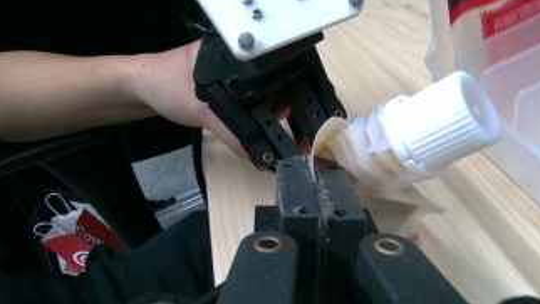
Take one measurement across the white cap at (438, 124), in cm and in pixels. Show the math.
Real size ≈ 2.7 cm
Edges: (392, 148), (488, 100)
Size in the image = √((488 - 392)² + (148 - 100)²) = 107 px
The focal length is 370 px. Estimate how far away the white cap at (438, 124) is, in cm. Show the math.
Depth = focal length × real size / size in the image = 370 × 2.7 / 107 = 9.3 cm
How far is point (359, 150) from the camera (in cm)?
11.2
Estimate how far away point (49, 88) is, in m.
0.316
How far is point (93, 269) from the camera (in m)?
0.369
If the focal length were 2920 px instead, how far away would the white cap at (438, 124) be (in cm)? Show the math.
Depth = focal length × real size / size in the image = 2920 × 2.7 / 107 = 73.7 cm
